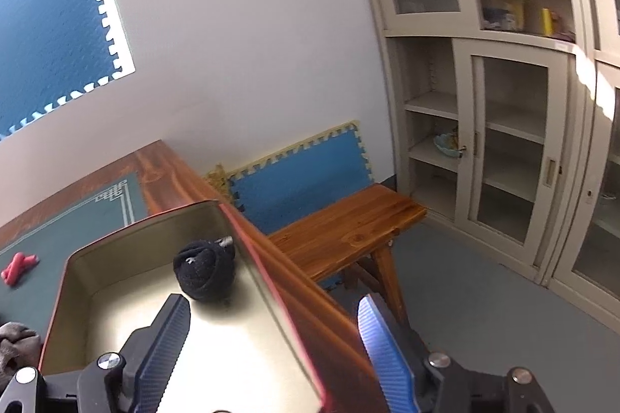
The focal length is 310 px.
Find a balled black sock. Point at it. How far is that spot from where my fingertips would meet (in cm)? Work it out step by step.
Where the fingertips would meet: pixel (275, 303), depth ≈ 12.9 cm
Balled black sock: pixel (205, 270), depth ≈ 24.3 cm
Forward = object depth − fingertip depth = 24.3 − 12.9 = 11.4 cm
Right of the fingertips ≈ -5.6 cm
Down from the fingertips ≈ 0.6 cm
Total distance = √(forward² + right² + down²) = √(11.4² + (-5.6)² + 0.6²) = 12.7 cm
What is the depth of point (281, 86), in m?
1.000
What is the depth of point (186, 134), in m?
0.913
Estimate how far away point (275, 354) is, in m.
0.206
